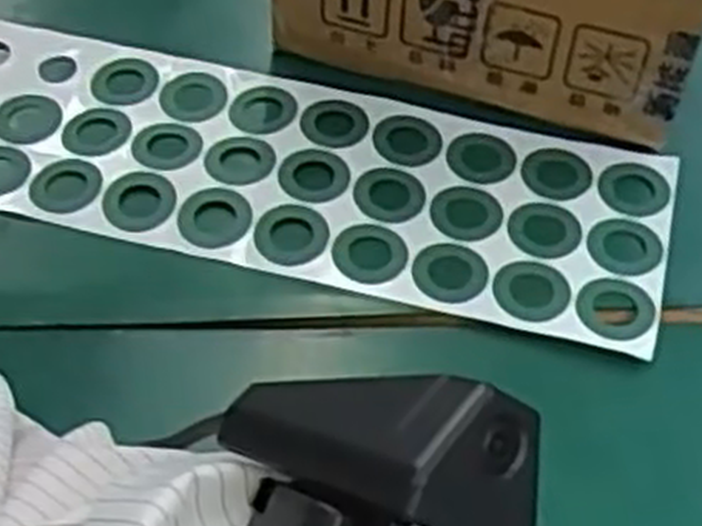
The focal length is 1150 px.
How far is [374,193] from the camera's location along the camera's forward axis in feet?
1.643

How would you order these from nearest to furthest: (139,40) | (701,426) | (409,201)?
(701,426), (409,201), (139,40)

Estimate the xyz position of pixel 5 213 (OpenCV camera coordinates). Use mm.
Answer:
(-146, -21, 487)

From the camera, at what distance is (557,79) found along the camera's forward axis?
0.514 metres

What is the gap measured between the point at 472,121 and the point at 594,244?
0.087 meters

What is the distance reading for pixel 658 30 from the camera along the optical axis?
478mm

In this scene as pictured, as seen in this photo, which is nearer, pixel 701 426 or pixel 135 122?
pixel 701 426

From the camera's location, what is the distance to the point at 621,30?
48.4cm

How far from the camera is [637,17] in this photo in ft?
1.565

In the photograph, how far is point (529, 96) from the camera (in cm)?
52.7

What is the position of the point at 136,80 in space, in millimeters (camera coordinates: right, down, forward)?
(-100, -85, 539)

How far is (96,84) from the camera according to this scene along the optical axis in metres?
0.535

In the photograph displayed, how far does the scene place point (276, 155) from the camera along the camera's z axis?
51.2 centimetres

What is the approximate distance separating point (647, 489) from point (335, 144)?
0.665ft

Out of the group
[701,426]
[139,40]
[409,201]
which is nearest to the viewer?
[701,426]

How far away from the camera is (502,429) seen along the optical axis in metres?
0.215

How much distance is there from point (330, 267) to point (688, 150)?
0.600 feet

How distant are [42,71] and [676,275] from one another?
0.302 metres

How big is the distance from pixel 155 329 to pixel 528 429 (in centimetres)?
26.5

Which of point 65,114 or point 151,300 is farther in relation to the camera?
point 65,114

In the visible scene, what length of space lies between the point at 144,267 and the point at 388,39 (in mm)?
153

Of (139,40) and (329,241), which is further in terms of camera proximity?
(139,40)

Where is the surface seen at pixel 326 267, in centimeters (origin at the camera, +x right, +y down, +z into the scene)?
(-1.0, 0.2, 47.6)
